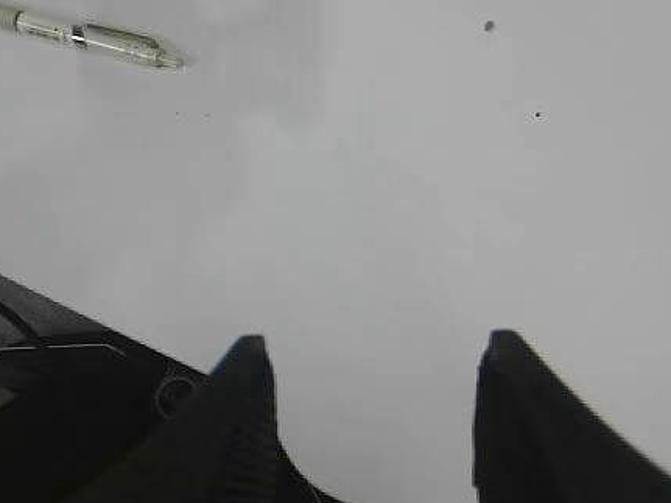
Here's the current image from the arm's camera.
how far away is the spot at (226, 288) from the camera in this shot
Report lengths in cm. 40.5 centimeters
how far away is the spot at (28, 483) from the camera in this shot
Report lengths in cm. 76.7 centimeters
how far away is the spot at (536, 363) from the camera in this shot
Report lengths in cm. 10.3 centimeters
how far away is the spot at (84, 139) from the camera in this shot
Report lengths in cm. 42.6 centimeters
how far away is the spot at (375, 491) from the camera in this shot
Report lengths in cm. 38.1 centimeters
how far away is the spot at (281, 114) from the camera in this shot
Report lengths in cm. 41.9 centimeters
